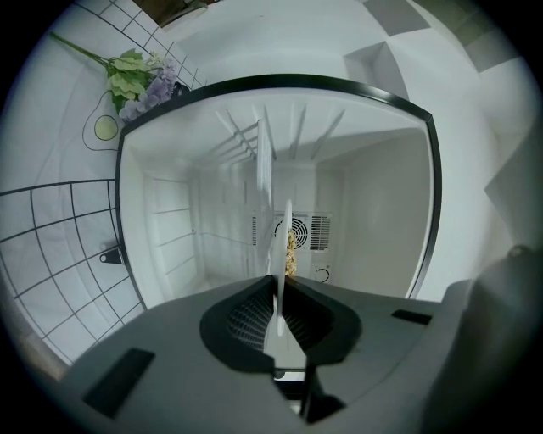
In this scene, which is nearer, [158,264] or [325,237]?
[158,264]

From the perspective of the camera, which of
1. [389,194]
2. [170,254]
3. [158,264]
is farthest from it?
[170,254]

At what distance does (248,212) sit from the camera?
306mm

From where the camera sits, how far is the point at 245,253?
1.058 ft

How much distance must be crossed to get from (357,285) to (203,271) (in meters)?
0.385

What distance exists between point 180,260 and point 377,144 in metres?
0.427

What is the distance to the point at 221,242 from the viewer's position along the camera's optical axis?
12.59 inches

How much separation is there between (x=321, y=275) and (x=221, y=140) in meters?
0.376

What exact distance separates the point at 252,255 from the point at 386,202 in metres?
0.304

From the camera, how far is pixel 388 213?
0.485ft

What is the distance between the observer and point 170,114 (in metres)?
0.094

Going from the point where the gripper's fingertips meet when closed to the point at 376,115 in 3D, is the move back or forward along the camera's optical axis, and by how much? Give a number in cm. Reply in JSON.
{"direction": "back", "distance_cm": 2.0}

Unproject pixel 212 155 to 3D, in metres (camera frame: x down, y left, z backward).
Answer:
(-0.123, 0.122, -0.231)

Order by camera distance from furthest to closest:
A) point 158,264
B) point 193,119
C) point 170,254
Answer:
1. point 170,254
2. point 158,264
3. point 193,119

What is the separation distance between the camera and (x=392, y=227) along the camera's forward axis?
0.139 metres

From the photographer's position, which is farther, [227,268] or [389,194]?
[227,268]

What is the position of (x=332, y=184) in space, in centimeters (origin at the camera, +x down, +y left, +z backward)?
(-7.6, -13.9, -28.2)

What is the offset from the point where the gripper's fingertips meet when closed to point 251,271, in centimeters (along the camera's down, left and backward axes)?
(9.8, 6.7, -22.1)

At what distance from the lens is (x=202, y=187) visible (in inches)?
11.80

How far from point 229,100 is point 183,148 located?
146 millimetres

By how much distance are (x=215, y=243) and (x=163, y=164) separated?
0.224 meters

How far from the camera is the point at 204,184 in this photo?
11.75 inches

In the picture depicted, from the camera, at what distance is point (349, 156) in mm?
210

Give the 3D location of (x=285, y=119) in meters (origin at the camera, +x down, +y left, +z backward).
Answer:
(-0.109, -0.014, -0.124)

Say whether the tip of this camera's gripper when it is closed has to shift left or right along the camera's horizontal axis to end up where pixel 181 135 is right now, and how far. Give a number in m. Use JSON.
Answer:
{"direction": "left", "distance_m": 0.135}

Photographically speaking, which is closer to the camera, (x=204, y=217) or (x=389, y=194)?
(x=389, y=194)

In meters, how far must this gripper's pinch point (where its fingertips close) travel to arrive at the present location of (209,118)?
0.180
